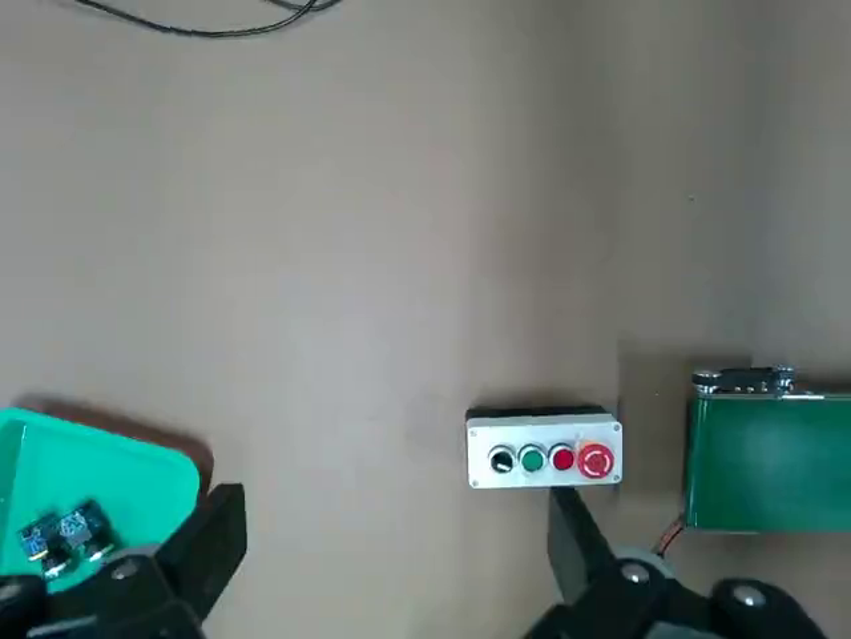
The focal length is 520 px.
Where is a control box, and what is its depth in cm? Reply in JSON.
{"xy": [565, 446], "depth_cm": 55.9}
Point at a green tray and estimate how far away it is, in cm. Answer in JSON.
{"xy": [57, 465], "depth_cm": 66.0}
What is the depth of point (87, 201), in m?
0.616
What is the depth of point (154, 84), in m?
0.595
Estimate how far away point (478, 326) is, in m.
0.620
